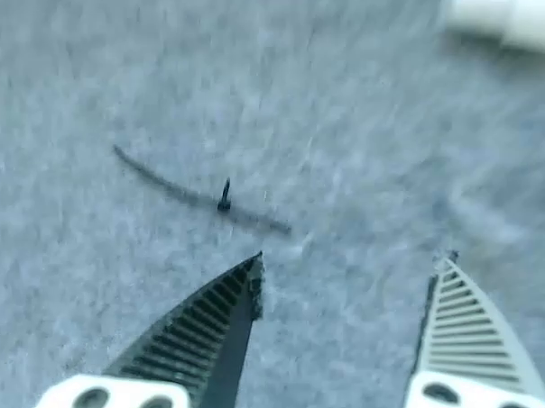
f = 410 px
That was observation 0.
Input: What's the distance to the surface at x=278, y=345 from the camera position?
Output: ~17.0 cm
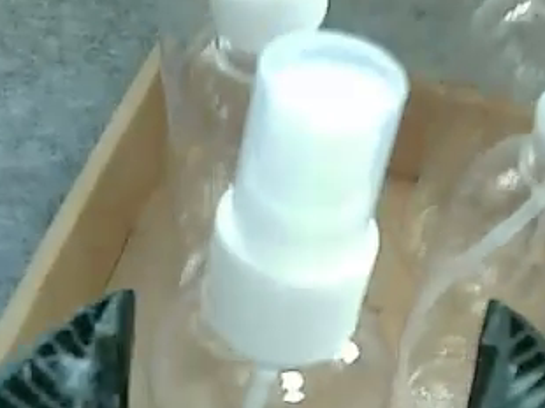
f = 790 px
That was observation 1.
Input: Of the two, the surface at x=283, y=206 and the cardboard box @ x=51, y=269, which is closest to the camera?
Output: the surface at x=283, y=206
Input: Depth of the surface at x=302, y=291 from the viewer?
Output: ~10.5 cm
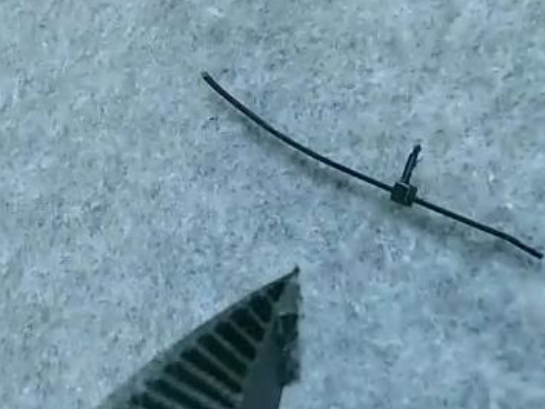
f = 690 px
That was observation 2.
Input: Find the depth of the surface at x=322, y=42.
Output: ~18.6 cm
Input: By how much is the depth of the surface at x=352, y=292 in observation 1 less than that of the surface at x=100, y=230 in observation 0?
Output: 10.7 cm
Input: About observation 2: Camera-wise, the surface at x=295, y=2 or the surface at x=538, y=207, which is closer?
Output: the surface at x=538, y=207
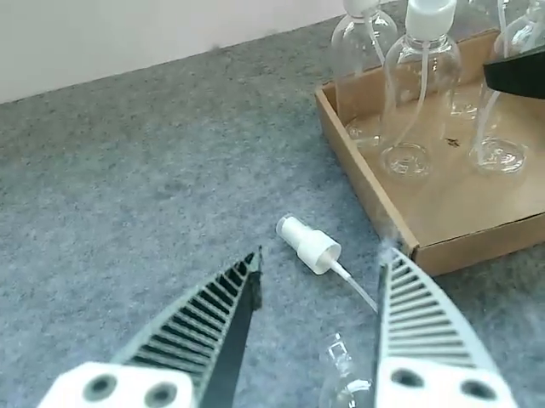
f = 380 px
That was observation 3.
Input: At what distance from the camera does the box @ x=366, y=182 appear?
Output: ~22.8 cm
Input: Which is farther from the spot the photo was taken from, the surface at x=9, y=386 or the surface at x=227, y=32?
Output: the surface at x=227, y=32
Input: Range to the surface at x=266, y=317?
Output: ~22.8 cm
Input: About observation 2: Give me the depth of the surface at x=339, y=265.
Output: ~16.8 cm
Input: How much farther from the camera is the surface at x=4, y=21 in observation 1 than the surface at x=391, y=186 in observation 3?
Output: 4.6 cm
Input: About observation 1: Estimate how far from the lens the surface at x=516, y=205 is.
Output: ~15.2 cm
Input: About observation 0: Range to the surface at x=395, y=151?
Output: ~16.4 cm
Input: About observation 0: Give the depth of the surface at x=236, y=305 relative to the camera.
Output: ~11.0 cm
